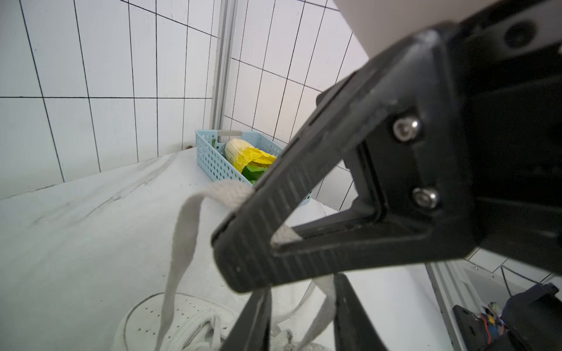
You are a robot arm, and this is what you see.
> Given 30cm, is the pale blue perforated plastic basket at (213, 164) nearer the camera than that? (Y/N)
N.
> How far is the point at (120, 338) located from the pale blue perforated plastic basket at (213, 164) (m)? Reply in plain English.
The real-world distance between the point at (120, 338) and the pale blue perforated plastic basket at (213, 164) is approximately 0.320m.
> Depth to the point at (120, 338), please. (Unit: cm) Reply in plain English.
From the lens, the point at (120, 338) is about 17.5cm away.
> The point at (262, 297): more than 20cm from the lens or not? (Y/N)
N.
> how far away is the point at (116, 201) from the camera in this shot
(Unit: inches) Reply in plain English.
The point at (116, 201) lies at roughly 13.5in from the camera.
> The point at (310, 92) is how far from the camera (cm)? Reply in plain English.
The z-distance from the camera to the point at (310, 92) is 53.2cm.
